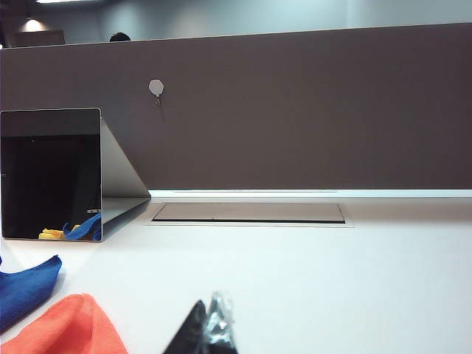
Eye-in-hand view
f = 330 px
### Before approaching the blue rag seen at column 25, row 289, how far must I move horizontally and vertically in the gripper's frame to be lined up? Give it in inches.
Left by 10.4 in / down by 10.2 in

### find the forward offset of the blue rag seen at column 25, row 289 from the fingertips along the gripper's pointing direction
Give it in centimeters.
Roughly 21.7 cm

